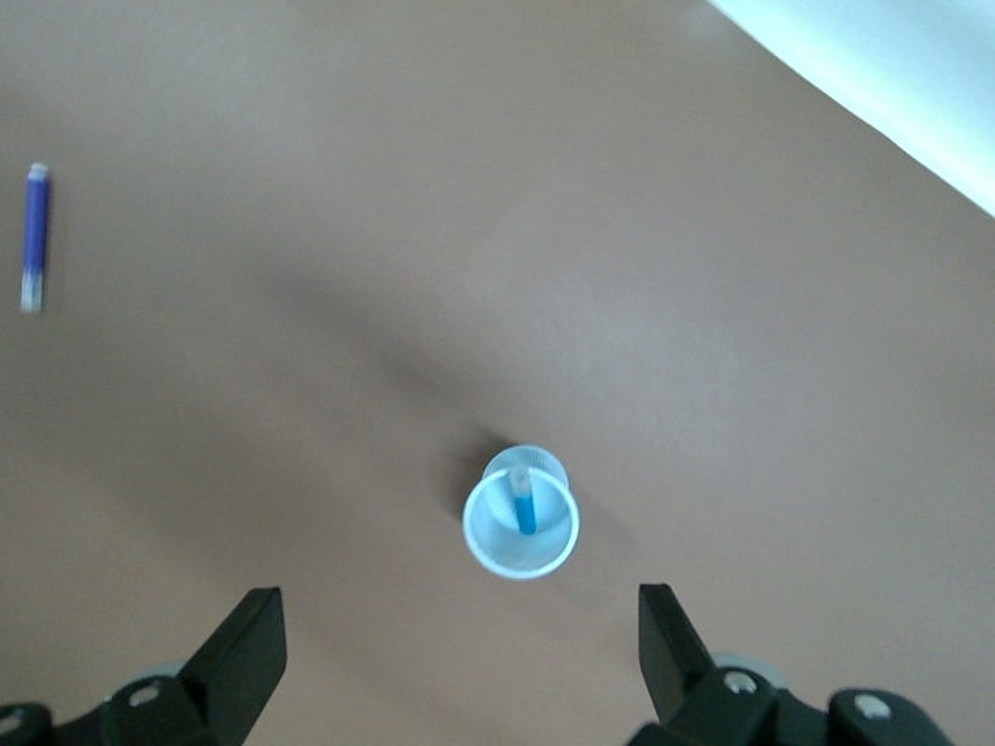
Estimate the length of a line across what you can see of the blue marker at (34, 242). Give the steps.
Real size ~ 14.2 cm
Endpoints: (30, 312), (39, 164)
Apparent size = sqrt((39 - 30)**2 + (312 - 164)**2) = 148 px
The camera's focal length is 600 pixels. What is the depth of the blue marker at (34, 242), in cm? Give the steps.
Distance from the camera = focal length * real size / apparent size = 600 * 14.2 / 148 = 57.6 cm
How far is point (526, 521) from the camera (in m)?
0.548
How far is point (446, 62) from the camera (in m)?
0.547
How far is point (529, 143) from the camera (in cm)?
54.6
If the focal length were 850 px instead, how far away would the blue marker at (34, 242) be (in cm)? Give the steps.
Distance from the camera = focal length * real size / apparent size = 850 * 14.2 / 148 = 81.6 cm
